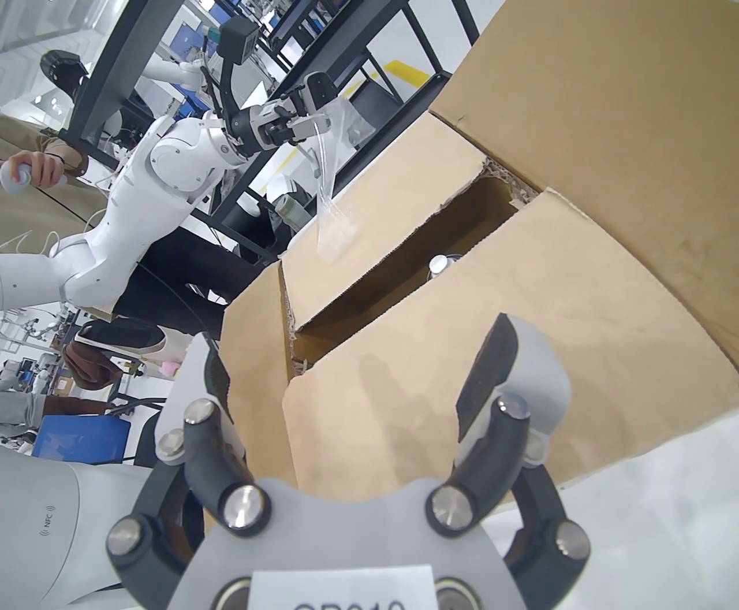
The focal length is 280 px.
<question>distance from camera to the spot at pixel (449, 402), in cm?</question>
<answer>Estimated at 14.6cm.</answer>
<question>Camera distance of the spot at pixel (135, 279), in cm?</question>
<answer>It's 72.2cm away.</answer>
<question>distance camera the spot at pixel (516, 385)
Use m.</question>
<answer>Approximately 0.076m.</answer>
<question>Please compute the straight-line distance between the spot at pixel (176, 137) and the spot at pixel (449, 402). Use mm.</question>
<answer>Approximately 479mm.</answer>
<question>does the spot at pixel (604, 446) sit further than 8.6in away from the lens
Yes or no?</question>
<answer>No.</answer>
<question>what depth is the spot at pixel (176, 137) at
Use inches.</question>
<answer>Close to 15.0in.</answer>
